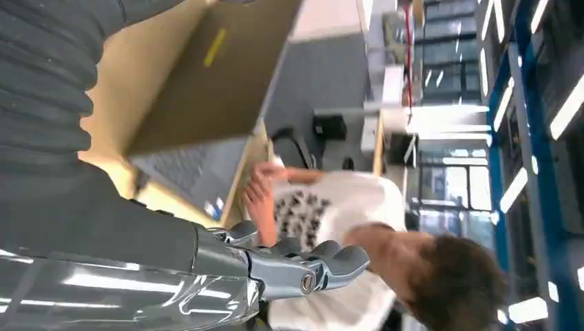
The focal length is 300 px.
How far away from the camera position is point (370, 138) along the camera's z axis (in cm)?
289.4

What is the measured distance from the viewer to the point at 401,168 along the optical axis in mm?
2973

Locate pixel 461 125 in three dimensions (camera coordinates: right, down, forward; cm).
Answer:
(284.1, -71.1, 496.2)

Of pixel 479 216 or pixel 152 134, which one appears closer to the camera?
pixel 152 134

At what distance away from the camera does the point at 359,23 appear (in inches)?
29.02

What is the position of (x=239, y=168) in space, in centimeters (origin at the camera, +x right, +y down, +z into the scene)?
(-12.6, 0.2, 71.4)

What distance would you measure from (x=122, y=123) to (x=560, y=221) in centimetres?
382.2

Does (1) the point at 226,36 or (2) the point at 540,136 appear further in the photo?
(2) the point at 540,136

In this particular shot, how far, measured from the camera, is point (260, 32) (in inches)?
15.03

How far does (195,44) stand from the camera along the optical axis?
0.499m

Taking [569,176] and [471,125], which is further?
[471,125]

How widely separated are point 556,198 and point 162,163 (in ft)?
12.494

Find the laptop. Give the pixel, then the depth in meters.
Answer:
(207, 83), 0.386 meters

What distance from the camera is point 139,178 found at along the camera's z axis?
457 millimetres

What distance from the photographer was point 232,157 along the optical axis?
2.246 feet

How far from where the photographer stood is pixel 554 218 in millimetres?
2903

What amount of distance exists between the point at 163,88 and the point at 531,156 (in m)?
3.961

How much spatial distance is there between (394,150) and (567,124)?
1.605 meters
